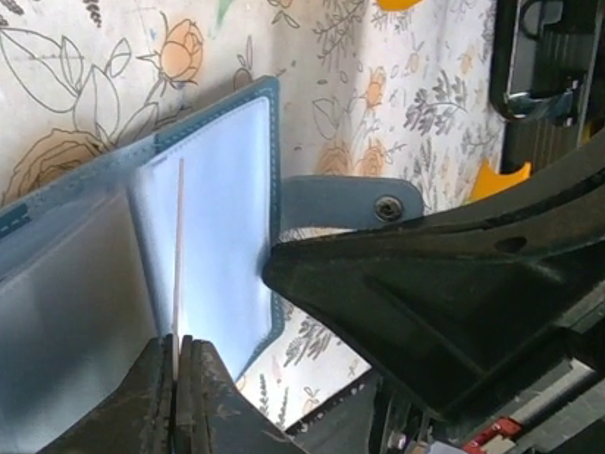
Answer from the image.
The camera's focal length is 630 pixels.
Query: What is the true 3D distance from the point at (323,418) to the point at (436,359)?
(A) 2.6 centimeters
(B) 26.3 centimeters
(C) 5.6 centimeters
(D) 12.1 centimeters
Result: (D) 12.1 centimeters
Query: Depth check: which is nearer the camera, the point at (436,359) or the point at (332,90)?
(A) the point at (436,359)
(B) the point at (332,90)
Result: (A) the point at (436,359)
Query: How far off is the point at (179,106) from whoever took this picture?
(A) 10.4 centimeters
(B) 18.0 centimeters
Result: (B) 18.0 centimeters
